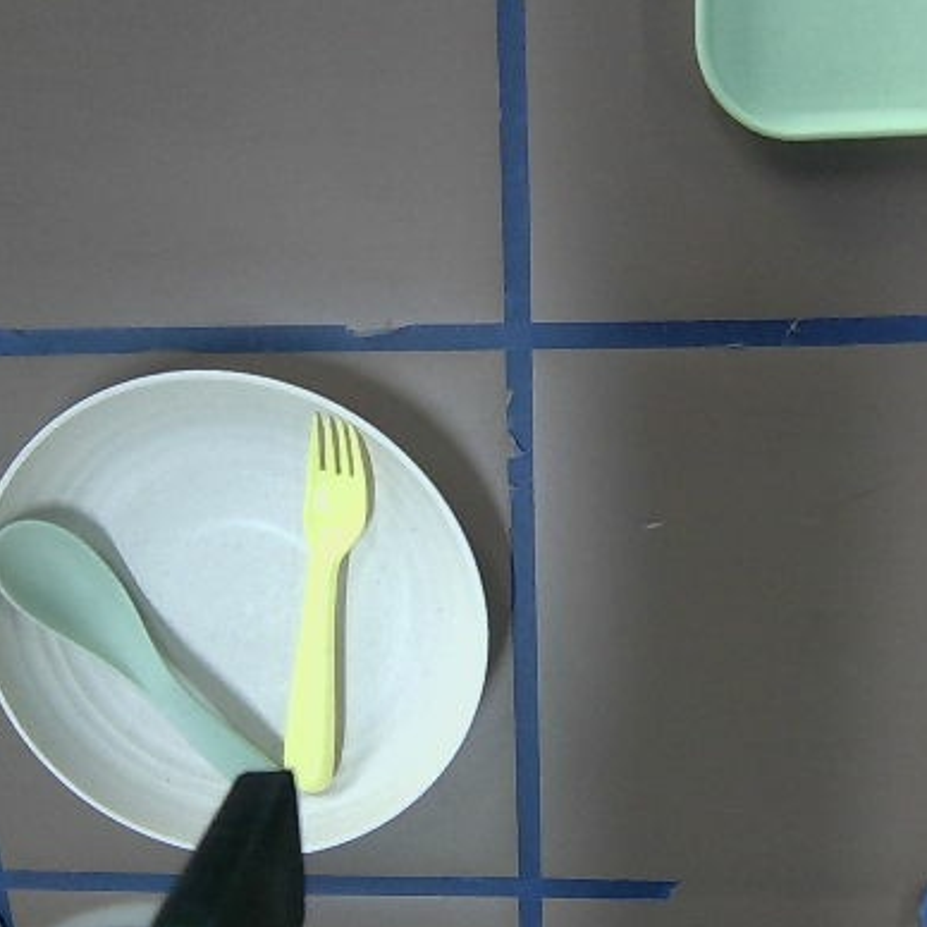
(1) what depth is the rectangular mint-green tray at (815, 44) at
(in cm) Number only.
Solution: 37.0
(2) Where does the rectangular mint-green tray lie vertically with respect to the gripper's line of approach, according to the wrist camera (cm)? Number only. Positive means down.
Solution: -15.0
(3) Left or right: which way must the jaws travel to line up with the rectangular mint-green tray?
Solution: right
